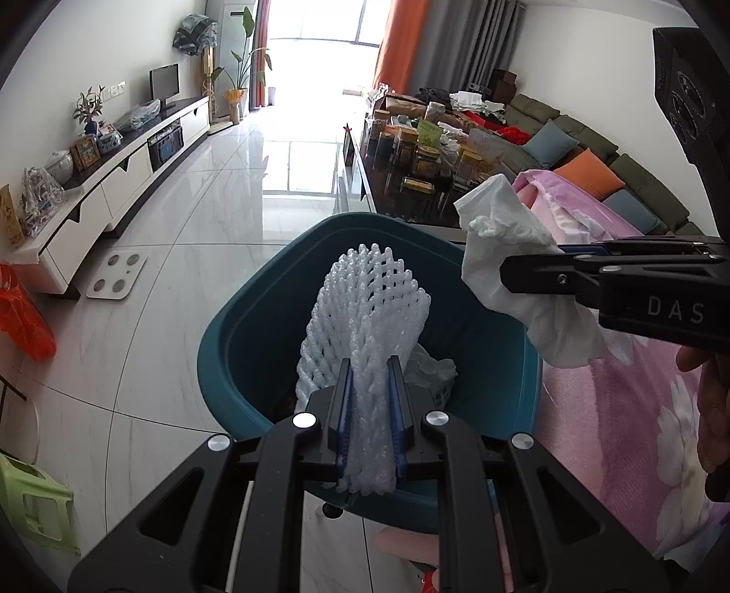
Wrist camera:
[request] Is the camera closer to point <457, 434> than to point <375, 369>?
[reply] yes
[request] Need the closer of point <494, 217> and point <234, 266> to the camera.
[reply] Between point <494, 217> and point <234, 266>, the one that comes first in depth is point <494, 217>.
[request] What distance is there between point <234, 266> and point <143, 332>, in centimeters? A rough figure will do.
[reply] Taking depth into account, point <234, 266> and point <143, 332> are 47 cm apart.
